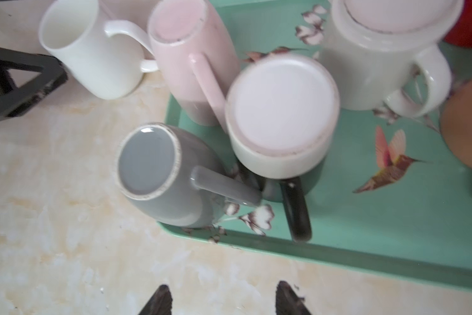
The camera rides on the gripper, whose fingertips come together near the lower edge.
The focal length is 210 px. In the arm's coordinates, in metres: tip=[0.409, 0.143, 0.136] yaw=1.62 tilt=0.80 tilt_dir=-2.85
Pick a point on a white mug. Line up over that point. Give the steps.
White mug: at (383, 33)
Going straight down, the gripper lands at: (250, 267)
Error right in the picture ≈ 0.110 m
Error up in the picture ≈ 0.150 m
Picture right, in the arm's axes = (cos(yaw), sin(yaw)) = (cos(1.62), sin(1.62)) = (-0.049, 0.999)
Picture up, in the arm's axes = (-sin(yaw), cos(yaw)) = (-0.999, -0.049)
Move = error right * picture right + error up * picture up = 0.110 * (-0.049, 0.999) + 0.150 * (-0.999, -0.049) = (-0.155, 0.103) m
New position = tip + move = (0.409, 0.143) + (-0.155, 0.103) = (0.254, 0.246) m
Distance to move = sqrt((-0.155)^2 + 0.103^2) = 0.186 m
Lined up before the move (within 0.02 m)? 0.186 >= 0.02, so no
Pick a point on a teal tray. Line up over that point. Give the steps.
Teal tray: at (419, 229)
Going straight down, the gripper lands at: (250, 267)
Error right in the picture ≈ 0.147 m
Error up in the picture ≈ 0.030 m
Picture right, in the arm's axes = (cos(yaw), sin(yaw)) = (cos(1.62), sin(1.62)) = (-0.049, 0.999)
Picture up, in the arm's axes = (-sin(yaw), cos(yaw)) = (-0.999, -0.049)
Move = error right * picture right + error up * picture up = 0.147 * (-0.049, 0.999) + 0.030 * (-0.999, -0.049) = (-0.037, 0.145) m
New position = tip + move = (0.409, 0.143) + (-0.037, 0.145) = (0.372, 0.288) m
Distance to move = sqrt((-0.037)^2 + 0.145^2) = 0.150 m
Lined up before the move (within 0.02 m)? 0.150 >= 0.02, so no
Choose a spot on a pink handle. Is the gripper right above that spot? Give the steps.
Pink handle: at (198, 60)
Going straight down, the gripper lands at: (250, 267)
Error right in the picture ≈ -0.025 m
Error up in the picture ≈ 0.152 m
Picture right, in the arm's axes = (cos(yaw), sin(yaw)) = (cos(1.62), sin(1.62)) = (-0.049, 0.999)
Picture up, in the arm's axes = (-sin(yaw), cos(yaw)) = (-0.999, -0.049)
Move = error right * picture right + error up * picture up = -0.025 * (-0.049, 0.999) + 0.152 * (-0.999, -0.049) = (-0.151, -0.032) m
New position = tip + move = (0.409, 0.143) + (-0.151, -0.032) = (0.258, 0.111) m
Distance to move = sqrt((-0.151)^2 + (-0.032)^2) = 0.154 m
Lined up (within 0.02 m)? 0.154 >= 0.02, so no
